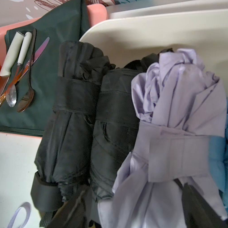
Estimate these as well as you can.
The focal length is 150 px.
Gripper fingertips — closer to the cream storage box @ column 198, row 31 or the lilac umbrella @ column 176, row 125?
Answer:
lilac umbrella
